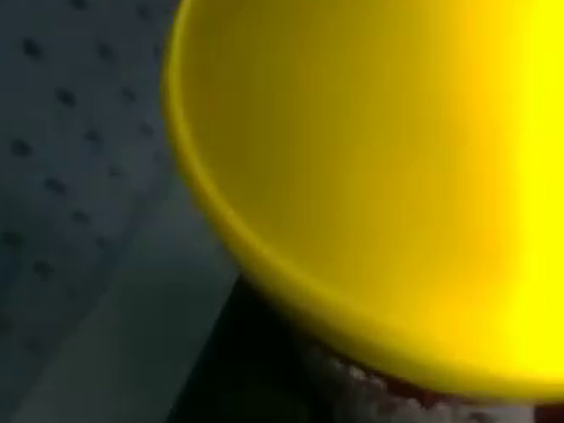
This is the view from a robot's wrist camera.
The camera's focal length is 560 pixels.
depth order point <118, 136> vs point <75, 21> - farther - Point <118, 136>
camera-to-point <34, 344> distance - 10 in
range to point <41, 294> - 10 in
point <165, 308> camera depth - 10 in
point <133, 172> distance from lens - 11 in
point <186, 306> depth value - 10 in
